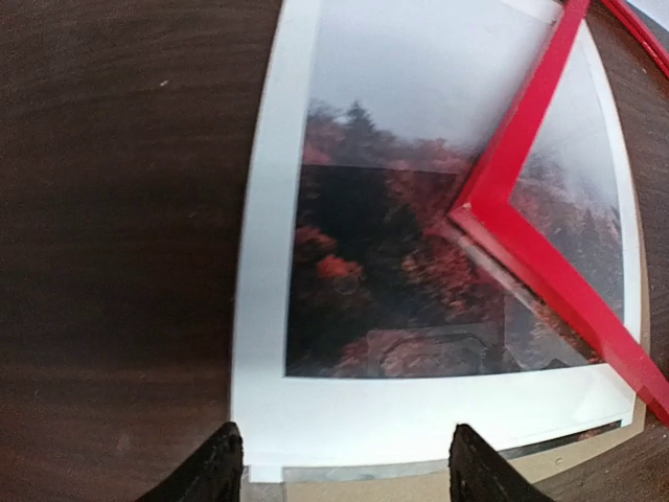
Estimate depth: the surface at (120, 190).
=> 6.7 inches
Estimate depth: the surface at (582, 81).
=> 9.6 inches
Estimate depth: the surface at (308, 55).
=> 7.8 inches
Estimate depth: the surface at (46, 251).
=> 6.2 inches
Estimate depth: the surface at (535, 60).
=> 9.0 inches
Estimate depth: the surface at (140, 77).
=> 7.0 inches
